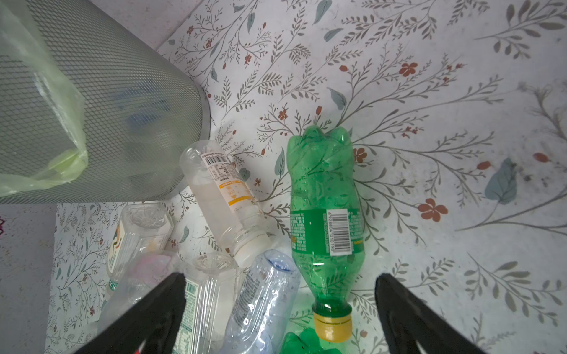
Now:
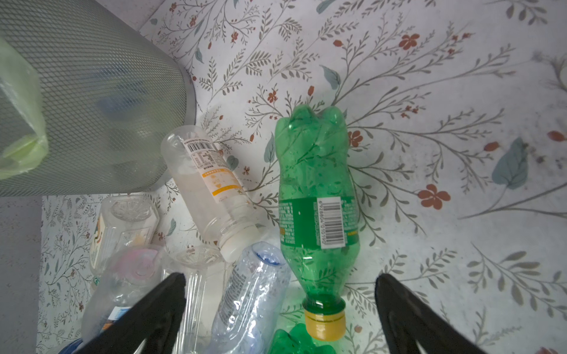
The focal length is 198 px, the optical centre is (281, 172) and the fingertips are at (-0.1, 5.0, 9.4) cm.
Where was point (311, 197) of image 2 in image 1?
[320, 209]
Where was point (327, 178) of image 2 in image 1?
[334, 191]
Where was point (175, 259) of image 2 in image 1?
[191, 264]
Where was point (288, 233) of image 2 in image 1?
[299, 241]
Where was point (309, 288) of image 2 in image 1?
[318, 293]
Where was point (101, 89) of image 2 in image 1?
[129, 108]
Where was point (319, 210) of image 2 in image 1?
[328, 220]
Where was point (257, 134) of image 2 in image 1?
[268, 148]
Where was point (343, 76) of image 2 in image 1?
[348, 98]
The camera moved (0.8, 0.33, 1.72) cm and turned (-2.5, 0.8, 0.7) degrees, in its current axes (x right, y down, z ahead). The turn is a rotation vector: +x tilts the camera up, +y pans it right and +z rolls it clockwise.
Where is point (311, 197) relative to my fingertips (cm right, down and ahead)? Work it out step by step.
In image 1: (320, 209)
Lens distortion: small
Without the rotation = (320, 209) rotated by (2.5, -0.8, -0.7) degrees = (317, 200)
Disparity in x = 317 - 311 = 6 px, too small to triangulate
Depth by eye ~ 13.6 cm
Right of the camera = (x - centre x) * depth / focal length = (311 - 281) * 13.6 / 198 = 2.1 cm
Down from the camera = (y - centre y) * depth / focal length = (197 - 172) * 13.6 / 198 = 1.7 cm
From the fingertips = (right, down, depth) - fingertips = (2.1, 1.7, 13.6) - (-0.1, 5.0, 9.4) = (2.2, -3.3, 4.2) cm
Between the fingers? no
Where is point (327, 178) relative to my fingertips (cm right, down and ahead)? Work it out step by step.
In image 1: (334, 191)
Lens distortion: small
Without the rotation = (334, 191) rotated by (2.5, -0.8, -0.7) degrees = (331, 182)
Disparity in x = 331 - 327 = 4 px, too small to triangulate
Depth by eye ~ 14.0 cm
Right of the camera = (x - centre x) * depth / focal length = (327 - 281) * 14.0 / 198 = 3.3 cm
Down from the camera = (y - centre y) * depth / focal length = (178 - 172) * 14.0 / 198 = 0.4 cm
From the fingertips = (right, down, depth) - fingertips = (3.3, 0.4, 14.0) - (-0.1, 5.0, 9.4) = (3.4, -4.6, 4.6) cm
Between the fingers? no
